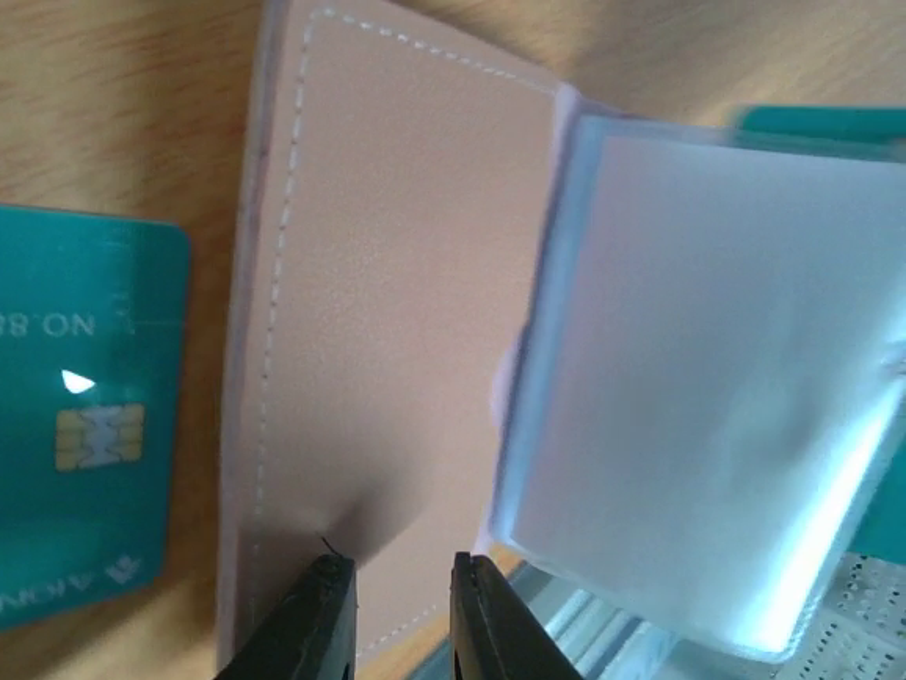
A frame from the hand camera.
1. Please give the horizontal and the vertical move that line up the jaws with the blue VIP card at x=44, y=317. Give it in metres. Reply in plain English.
Go 0.042 m to the left and 0.047 m up.
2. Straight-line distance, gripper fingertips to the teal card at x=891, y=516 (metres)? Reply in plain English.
Close to 0.088 m.
